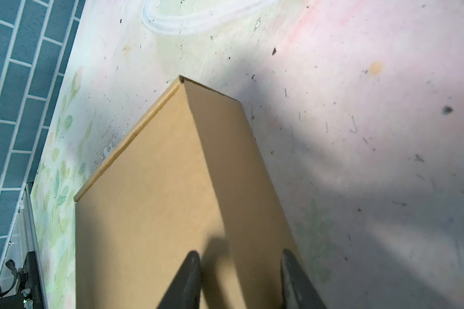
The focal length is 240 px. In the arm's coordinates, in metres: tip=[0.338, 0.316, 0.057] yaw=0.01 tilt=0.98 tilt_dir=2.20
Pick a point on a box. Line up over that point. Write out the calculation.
Box: pixel (178, 194)
Going straight down, the gripper lands at: (234, 263)
Offset right in the image ≈ -0.031 m
Offset up in the image ≈ 0.025 m
Image right, in the arm's axes = (cos(yaw), sin(yaw)) = (cos(0.01), sin(0.01)) = (1.000, 0.010)
Image up, in the arm's axes = (-sin(yaw), cos(yaw)) = (-0.010, 1.000)
Move = offset right × image right + offset up × image up = -0.031 × (1.000, 0.010) + 0.025 × (-0.010, 1.000) = (-0.031, 0.025) m
Target = tip + move = (0.338, 0.316) + (-0.031, 0.025) = (0.307, 0.341) m
Distance to move = √((-0.031)² + 0.025²) = 0.040 m
Lined up before the move (within 0.02 m)? 0.040 ≥ 0.02, so no
